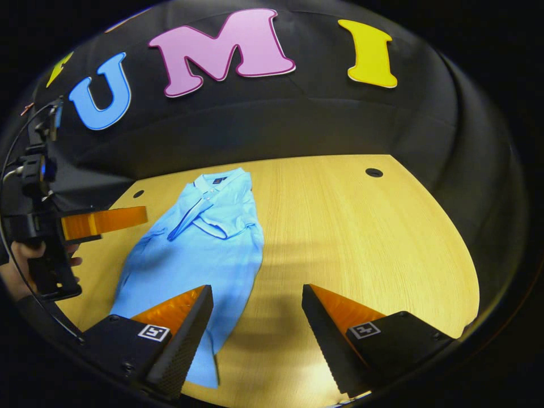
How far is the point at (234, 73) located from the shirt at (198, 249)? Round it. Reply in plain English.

Straight-line distance, the point at (234, 73) to the shirt at (198, 249): 49 cm.

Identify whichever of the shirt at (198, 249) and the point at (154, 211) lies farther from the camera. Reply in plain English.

Of the shirt at (198, 249) and the point at (154, 211), the one with the larger depth is the point at (154, 211).

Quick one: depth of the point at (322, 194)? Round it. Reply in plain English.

The camera is separated from the point at (322, 194) by 42 cm.

